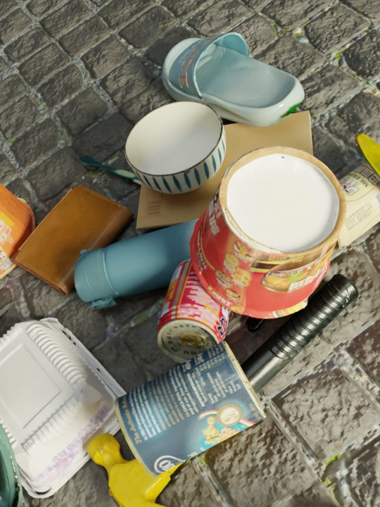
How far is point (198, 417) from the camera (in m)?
0.520
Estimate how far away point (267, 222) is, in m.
0.531
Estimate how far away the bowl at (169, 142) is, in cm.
75.3
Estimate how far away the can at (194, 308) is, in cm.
64.0
